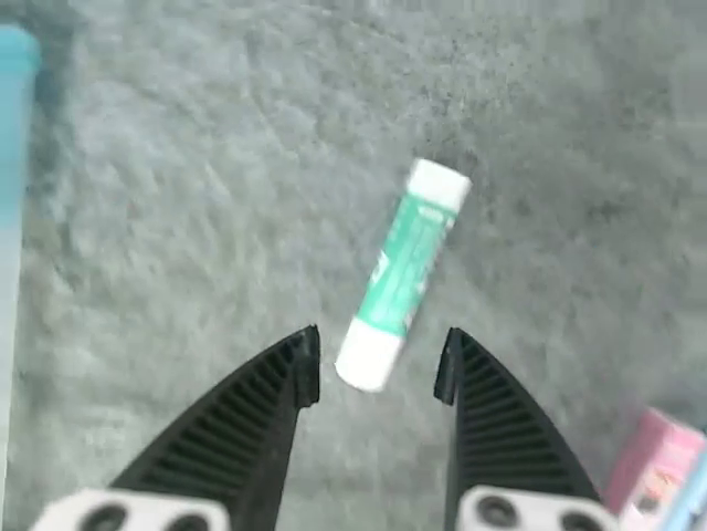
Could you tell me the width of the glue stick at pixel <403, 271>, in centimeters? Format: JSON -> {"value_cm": 2.1}
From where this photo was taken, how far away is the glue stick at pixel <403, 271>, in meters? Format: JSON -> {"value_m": 0.191}
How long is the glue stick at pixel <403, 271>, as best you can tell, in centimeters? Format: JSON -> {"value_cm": 9.2}
